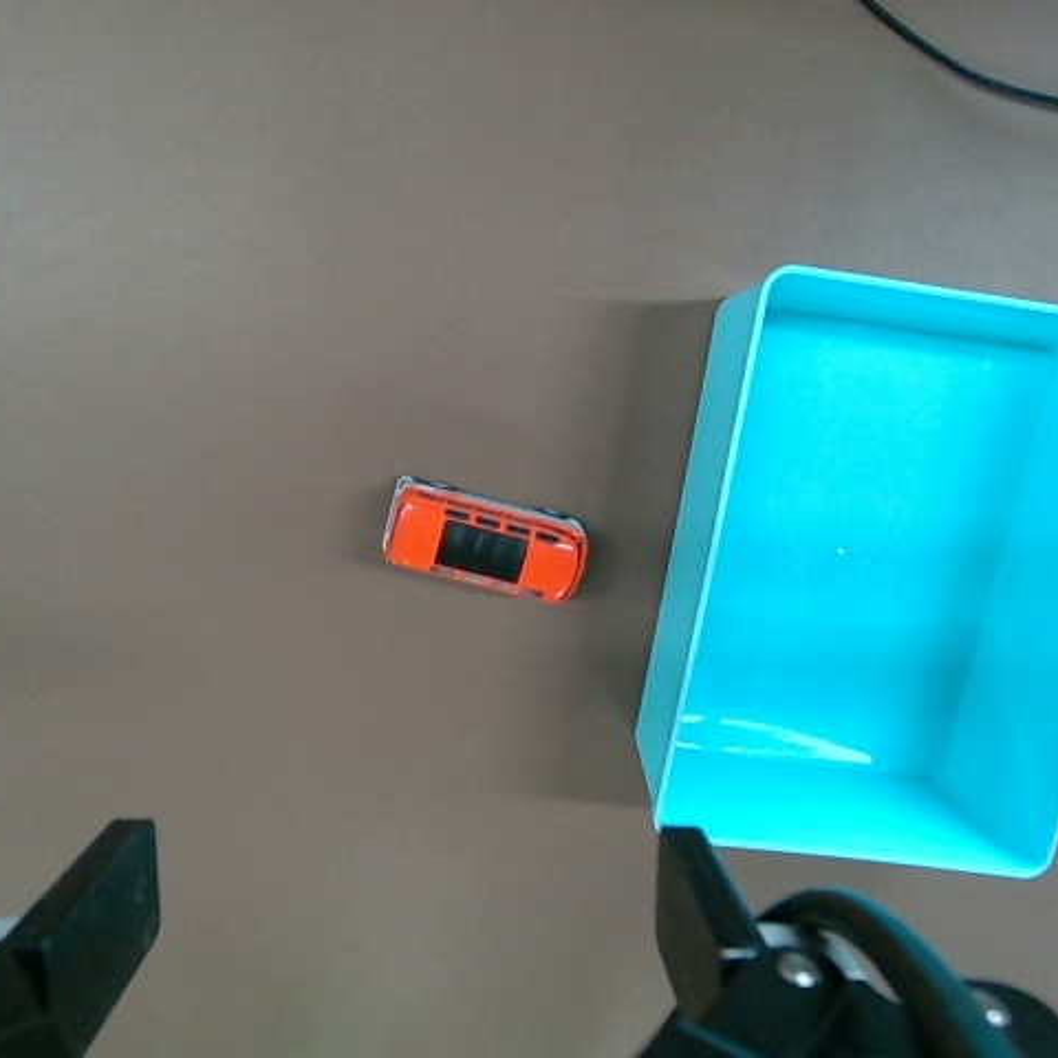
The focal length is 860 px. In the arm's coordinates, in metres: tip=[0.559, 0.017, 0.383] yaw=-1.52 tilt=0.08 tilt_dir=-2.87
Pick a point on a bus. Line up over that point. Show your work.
Bus: at (483, 543)
Where the gripper would land: (435, 526)
Gap right in the picture ≈ 0.028 m
Gap up in the picture ≈ -0.010 m
Picture right, in the arm's axes = (cos(yaw), sin(yaw)) = (cos(-1.52), sin(-1.52)) = (0.051, -0.999)
Picture up, in the arm's axes = (-sin(yaw), cos(yaw)) = (0.999, 0.051)
Move = gap right × picture right + gap up × picture up = 0.028 × (0.051, -0.999) + (-0.010) × (0.999, 0.051) = (-0.009, -0.028) m
New position = tip + move = (0.559, 0.017) + (-0.009, -0.028) = (0.550, -0.011) m
Length of the move = √((-0.009)² + (-0.028)²) = 0.029 m
Already lined up (within 0.02 m)? 0.029 ≥ 0.02, so no
